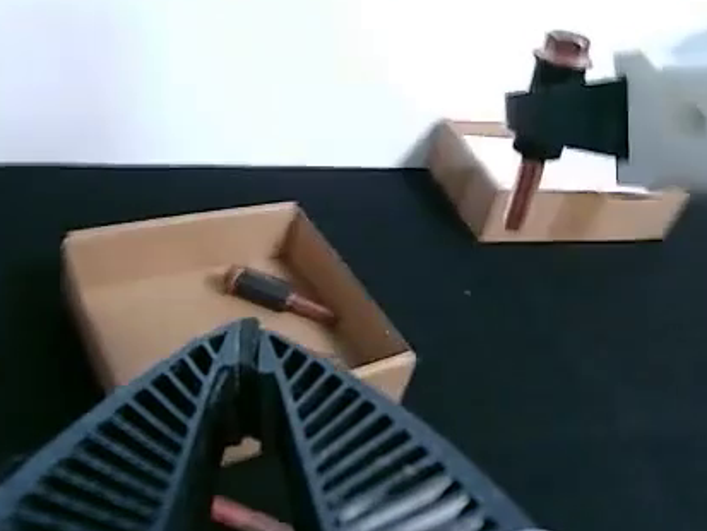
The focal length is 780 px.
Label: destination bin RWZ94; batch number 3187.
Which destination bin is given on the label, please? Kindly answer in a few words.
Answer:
Bin RWZ94
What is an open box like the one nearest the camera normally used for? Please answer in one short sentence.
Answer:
It is normally used for holding or sorting small items.
Along the optical axis, what's the offset from the box at pixel (127, 300) to the spot at (233, 4)? No need to be exact. Answer in a sentence.
Answer:
Along the optical axis, the spot at (233, 4) is offset behind the box at pixel (127, 300) by 9 cm.
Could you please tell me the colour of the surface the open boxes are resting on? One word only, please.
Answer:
Black
Has the spot at (134, 290) got more than 100 cm of space between it and the camera? Answer yes or no.
Answer:
no
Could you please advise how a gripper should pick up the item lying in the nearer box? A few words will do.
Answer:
Grip gently around its middle.
